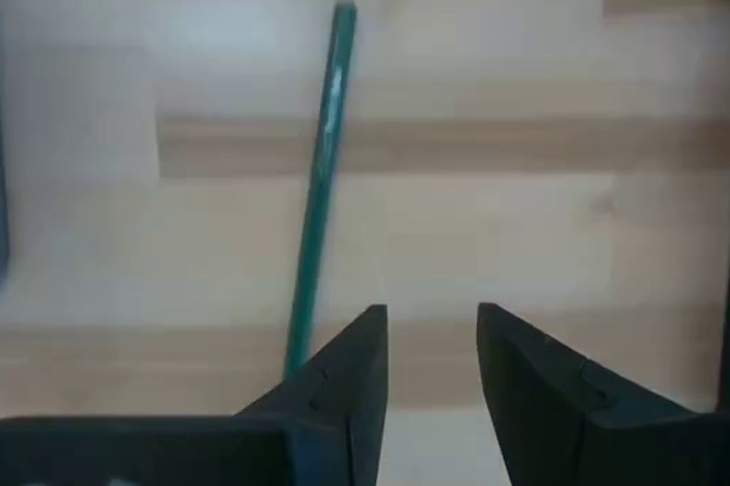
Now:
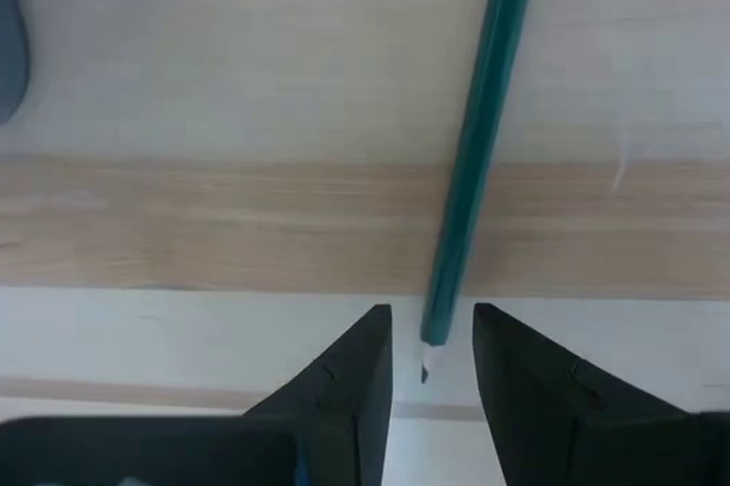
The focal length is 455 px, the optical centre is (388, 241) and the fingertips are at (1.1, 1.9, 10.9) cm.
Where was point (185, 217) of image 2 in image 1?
[101, 366]
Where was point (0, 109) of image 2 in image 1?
out of view
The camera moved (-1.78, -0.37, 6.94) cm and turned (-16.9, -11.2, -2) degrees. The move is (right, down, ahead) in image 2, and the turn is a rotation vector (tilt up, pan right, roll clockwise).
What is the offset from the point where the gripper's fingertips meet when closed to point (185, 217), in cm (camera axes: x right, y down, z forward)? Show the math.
Match in image 1: (101, 366)
Lens distortion: small, but the point shifts too little to triangulate reliably
Depth by eye ~ 11.4 cm
Right of the camera = (x - centre x) * depth / focal length = (185 - 388) * 11.4 / 455 = -5.1 cm
Down from the camera = (y - centre y) * depth / focal length = (217 - 241) * 11.4 / 455 = -0.6 cm
Offset = (right, down, depth) - fingertips = (-5.1, -0.6, 11.4) - (1.1, 1.9, 10.9) = (-6.2, -2.5, 0.5) cm
Would the fingertips close on that exact spot? no
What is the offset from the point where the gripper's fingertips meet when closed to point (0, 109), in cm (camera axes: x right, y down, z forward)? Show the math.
Match in image 1: out of view, so can't triangulate
Depth by eye ~ 9.8 cm
Right of the camera = (x - centre x) * depth / focal length = (0 - 388) * 9.8 / 455 = -8.4 cm
Down from the camera = (y - centre y) * depth / focal length = (109 - 241) * 9.8 / 455 = -2.8 cm
Offset = (right, down, depth) - fingertips = (-8.4, -2.8, 9.8) - (1.1, 1.9, 10.9) = (-9.5, -4.7, -1.1) cm
Would the fingertips close on that exact spot? no
